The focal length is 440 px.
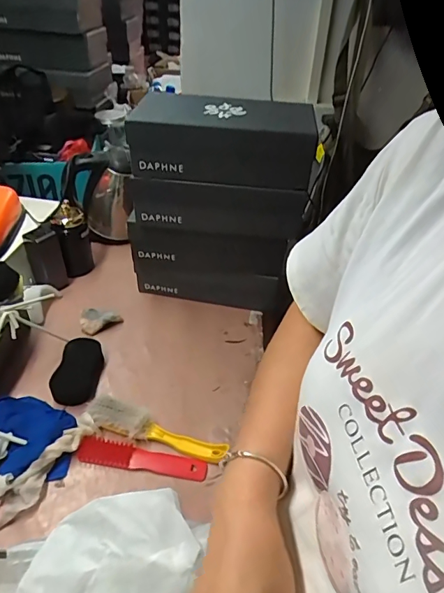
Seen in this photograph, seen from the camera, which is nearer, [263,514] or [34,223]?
[263,514]

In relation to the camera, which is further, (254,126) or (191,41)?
(191,41)

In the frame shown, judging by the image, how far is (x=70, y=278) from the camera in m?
0.969

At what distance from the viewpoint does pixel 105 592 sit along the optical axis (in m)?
0.435

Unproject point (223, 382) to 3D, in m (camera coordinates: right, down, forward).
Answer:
(0.003, 0.150, 0.772)

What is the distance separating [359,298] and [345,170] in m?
0.789

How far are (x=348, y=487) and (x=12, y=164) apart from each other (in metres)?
1.094

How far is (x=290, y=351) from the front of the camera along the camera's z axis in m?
0.405

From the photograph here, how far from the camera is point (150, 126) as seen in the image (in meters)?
0.672

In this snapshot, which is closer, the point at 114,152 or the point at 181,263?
the point at 181,263

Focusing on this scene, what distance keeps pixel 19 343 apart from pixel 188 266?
329mm

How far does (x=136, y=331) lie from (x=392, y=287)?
667 mm

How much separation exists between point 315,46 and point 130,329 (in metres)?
0.709

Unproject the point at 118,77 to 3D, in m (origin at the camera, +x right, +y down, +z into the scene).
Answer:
(-0.454, -0.956, 1.949)

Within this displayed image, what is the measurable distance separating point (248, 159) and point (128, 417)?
0.443 metres

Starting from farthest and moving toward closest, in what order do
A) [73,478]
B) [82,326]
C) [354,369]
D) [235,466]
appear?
[82,326], [73,478], [235,466], [354,369]

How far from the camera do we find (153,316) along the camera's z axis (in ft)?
2.968

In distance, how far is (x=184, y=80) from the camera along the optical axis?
1.012 metres

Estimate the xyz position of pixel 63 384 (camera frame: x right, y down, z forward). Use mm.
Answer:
(-262, 146, 734)

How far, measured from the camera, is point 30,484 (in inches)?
23.86

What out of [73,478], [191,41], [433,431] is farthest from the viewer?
[191,41]

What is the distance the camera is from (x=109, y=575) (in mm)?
433

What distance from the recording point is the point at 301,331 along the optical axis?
410 millimetres
